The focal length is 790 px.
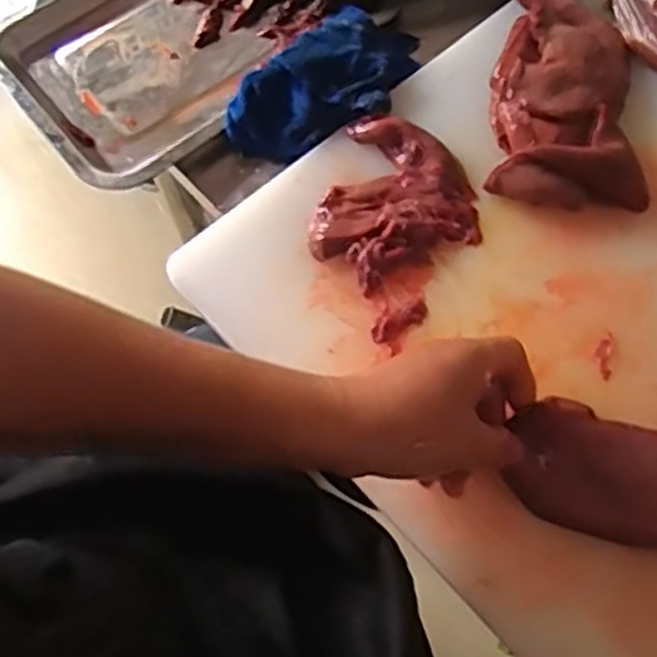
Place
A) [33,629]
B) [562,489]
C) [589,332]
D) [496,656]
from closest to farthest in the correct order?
[33,629]
[562,489]
[589,332]
[496,656]

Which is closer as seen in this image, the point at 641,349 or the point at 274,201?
the point at 641,349

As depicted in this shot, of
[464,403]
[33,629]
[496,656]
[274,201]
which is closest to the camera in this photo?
[33,629]

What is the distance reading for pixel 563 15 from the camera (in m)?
0.61

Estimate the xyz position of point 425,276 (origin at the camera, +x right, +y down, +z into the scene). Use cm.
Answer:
(6.8, -3.6, 54.8)

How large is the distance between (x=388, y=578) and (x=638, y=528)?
0.20 meters

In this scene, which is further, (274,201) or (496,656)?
(496,656)

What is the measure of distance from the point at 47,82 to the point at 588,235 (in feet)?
1.48

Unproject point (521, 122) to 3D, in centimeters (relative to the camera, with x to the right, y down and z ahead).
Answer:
(14.4, -15.3, 56.7)

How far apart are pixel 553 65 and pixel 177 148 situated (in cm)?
29.2

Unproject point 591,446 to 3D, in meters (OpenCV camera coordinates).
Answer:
(0.162, 0.073, 0.480)

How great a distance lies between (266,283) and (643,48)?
1.154ft

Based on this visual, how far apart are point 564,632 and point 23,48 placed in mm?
599

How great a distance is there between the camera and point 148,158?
0.61 meters

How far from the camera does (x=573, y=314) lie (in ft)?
1.74

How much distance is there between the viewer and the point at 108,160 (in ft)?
2.06

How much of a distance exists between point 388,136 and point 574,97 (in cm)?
14.4

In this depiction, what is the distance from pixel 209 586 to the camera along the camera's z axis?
1.750 feet

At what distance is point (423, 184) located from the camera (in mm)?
570

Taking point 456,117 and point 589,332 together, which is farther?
point 456,117

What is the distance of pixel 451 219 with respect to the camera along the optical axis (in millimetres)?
559

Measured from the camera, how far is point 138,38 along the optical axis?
2.152ft

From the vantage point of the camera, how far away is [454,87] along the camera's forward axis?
1.966 ft
